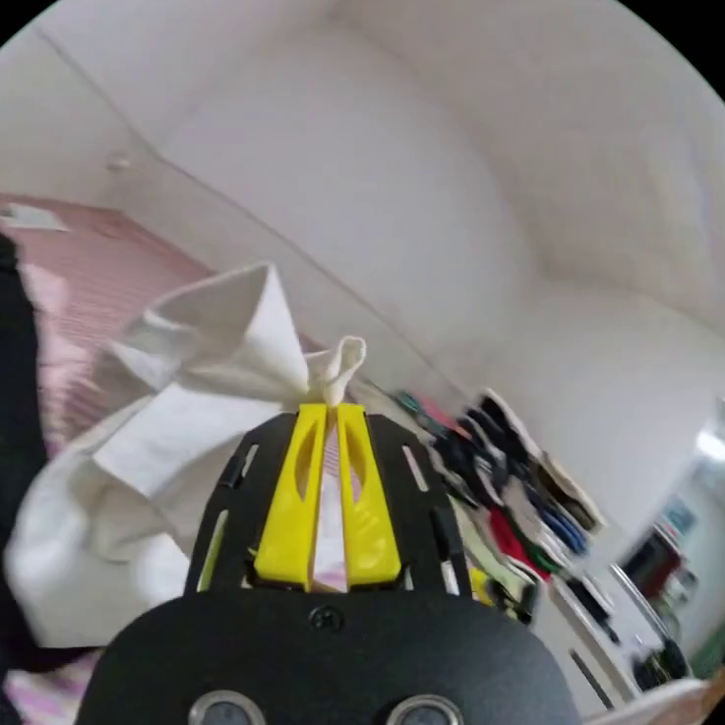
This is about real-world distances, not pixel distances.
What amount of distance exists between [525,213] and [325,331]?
7.882 feet

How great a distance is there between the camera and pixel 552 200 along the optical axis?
2006 millimetres

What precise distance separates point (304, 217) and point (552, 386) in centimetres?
258.9

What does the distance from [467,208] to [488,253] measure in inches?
19.84

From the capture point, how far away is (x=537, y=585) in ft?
2.860

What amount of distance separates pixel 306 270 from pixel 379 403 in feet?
3.797

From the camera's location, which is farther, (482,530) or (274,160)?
(274,160)

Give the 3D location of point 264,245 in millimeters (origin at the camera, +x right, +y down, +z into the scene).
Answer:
(-700, -877, 1889)

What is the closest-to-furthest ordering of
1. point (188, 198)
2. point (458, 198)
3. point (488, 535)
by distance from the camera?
point (488, 535), point (188, 198), point (458, 198)

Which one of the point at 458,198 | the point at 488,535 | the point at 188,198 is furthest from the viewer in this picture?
the point at 458,198

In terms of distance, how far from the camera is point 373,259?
2.190 metres

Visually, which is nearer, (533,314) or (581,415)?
(581,415)

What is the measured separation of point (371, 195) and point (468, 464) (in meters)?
1.963

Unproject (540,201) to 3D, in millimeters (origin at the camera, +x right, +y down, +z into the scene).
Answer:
(1687, -1586, 2129)

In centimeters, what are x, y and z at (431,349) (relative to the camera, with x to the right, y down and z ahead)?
(68.8, -13.8, 276.1)

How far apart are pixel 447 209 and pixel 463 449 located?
6.526 feet

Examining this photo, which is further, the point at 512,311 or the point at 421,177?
the point at 512,311

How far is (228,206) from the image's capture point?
1.679 meters

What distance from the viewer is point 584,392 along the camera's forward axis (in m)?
2.068

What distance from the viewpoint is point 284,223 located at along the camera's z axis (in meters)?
1.858

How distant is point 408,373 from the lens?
2783 mm

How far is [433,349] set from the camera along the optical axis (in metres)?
2.770

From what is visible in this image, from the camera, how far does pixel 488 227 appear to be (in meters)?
2.400
